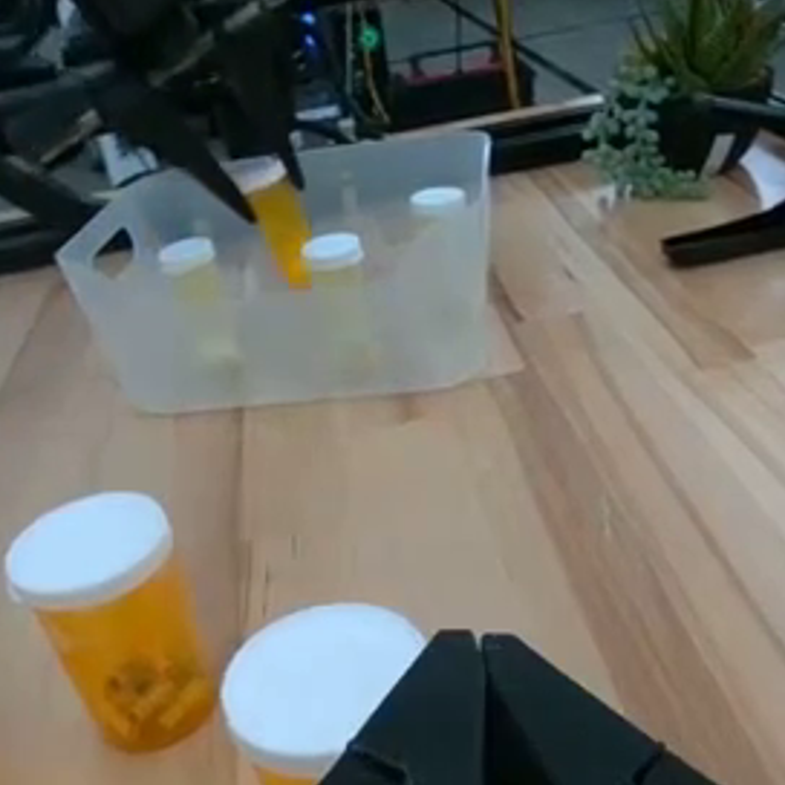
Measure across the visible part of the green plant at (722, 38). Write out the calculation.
Real span ≈ 8.7 cm
Edges: (636, 38), (780, 38)
Apparent span = 780 - 636 = 144 px
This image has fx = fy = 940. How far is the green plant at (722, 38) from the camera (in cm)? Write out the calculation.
Depth = focal length × real span / apparent span = 940 × 8.7 / 144 = 56.8 cm
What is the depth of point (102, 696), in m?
0.27
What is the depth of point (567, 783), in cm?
7.0
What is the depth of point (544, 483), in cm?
36.2
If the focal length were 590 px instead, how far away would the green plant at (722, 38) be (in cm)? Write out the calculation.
Depth = focal length × real span / apparent span = 590 × 8.7 / 144 = 35.6 cm
